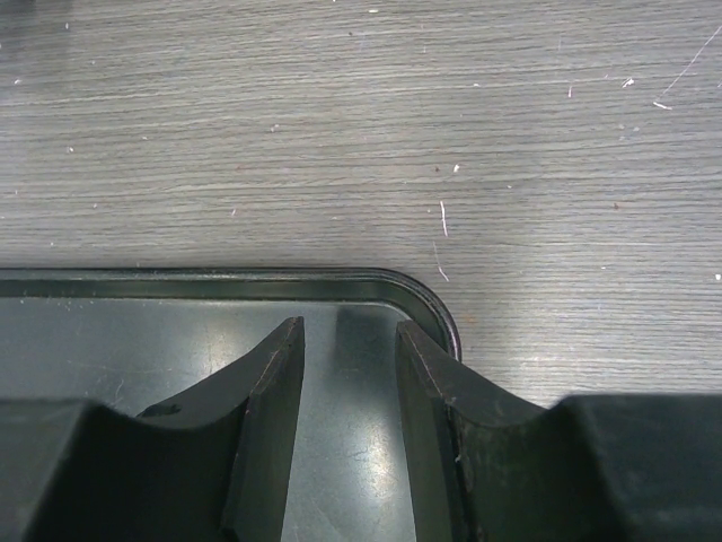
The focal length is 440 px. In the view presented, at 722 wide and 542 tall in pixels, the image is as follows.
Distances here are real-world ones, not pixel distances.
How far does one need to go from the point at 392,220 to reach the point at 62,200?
18.1 centimetres

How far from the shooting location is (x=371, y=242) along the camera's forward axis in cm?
21.6

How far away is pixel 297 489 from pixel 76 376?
0.132 meters

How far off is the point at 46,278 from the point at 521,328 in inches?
8.99

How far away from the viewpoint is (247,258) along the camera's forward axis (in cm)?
22.5

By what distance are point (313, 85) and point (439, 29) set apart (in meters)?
0.068

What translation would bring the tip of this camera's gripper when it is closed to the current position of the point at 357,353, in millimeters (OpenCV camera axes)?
(3, 20, 64)

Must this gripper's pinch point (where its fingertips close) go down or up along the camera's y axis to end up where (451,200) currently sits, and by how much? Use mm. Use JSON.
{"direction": "up", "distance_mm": 54}

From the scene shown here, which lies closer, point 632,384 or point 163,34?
point 632,384

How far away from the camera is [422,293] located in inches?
7.36

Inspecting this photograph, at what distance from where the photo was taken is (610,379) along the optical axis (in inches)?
7.77

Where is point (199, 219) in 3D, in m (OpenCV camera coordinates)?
(-0.081, -0.029, 0.229)

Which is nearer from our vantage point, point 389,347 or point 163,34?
point 389,347

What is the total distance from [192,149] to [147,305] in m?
0.085

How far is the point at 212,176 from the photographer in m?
0.229

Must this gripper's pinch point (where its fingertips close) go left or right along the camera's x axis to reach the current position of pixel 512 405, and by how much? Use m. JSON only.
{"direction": "right", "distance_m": 0.030}

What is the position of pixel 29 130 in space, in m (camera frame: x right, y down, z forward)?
(-0.183, -0.082, 0.246)

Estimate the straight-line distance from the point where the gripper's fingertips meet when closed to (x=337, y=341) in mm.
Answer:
67

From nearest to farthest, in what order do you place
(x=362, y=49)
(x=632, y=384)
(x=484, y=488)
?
1. (x=484, y=488)
2. (x=632, y=384)
3. (x=362, y=49)

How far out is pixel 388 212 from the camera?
0.215 meters

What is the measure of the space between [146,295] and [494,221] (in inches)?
7.03

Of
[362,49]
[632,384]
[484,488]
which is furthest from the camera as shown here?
[362,49]

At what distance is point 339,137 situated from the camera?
0.220m

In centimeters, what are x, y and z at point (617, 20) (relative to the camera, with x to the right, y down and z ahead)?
(12.2, -11.9, 20.4)

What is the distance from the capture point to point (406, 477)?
207 millimetres

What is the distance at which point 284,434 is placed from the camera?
0.110 metres

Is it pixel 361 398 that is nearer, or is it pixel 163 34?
pixel 361 398
